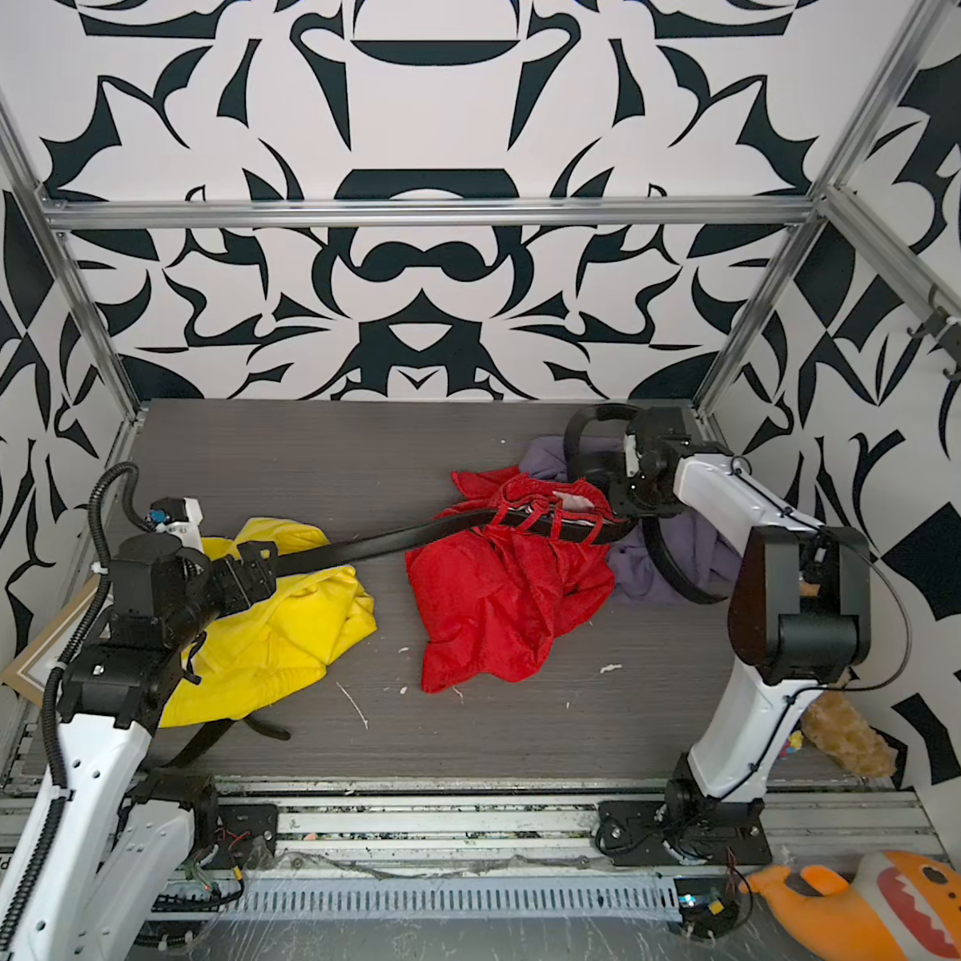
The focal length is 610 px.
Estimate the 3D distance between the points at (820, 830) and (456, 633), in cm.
51.6
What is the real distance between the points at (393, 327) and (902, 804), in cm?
102.2
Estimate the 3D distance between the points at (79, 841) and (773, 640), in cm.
57.1
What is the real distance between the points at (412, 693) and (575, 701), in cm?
23.2
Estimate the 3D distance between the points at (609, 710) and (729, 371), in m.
0.708
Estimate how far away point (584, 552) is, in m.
0.907
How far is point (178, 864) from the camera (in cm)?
61.9
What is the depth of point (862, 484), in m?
0.865
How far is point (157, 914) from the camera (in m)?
0.724
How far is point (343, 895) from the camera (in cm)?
72.0
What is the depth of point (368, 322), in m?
1.118
